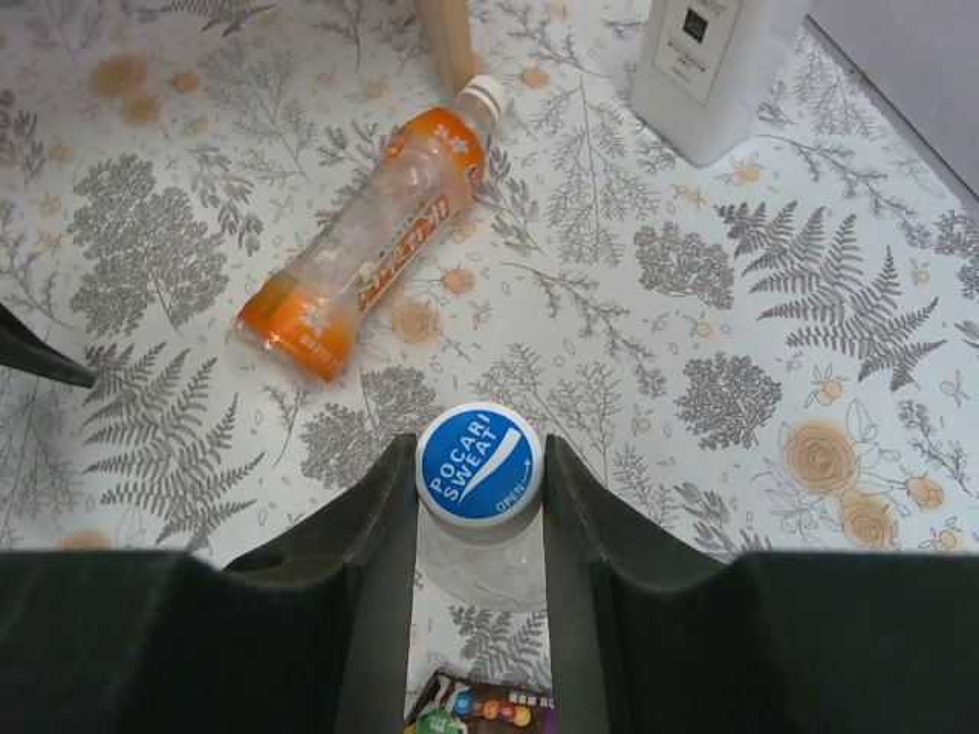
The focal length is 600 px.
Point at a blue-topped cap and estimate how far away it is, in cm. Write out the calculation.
Position in the image: (481, 454)
Edges: (479, 402), (479, 540)
Size in pixels = 540 - 402 = 138 px
Actual size: about 3.0 cm
Depth = focal length * actual size / size in pixels = 600 * 3.0 / 138 = 13.0 cm
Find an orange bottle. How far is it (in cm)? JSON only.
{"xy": [308, 312], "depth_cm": 31.2}
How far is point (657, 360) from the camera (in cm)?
36.2
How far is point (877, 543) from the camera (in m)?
0.323
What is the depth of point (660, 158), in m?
0.409
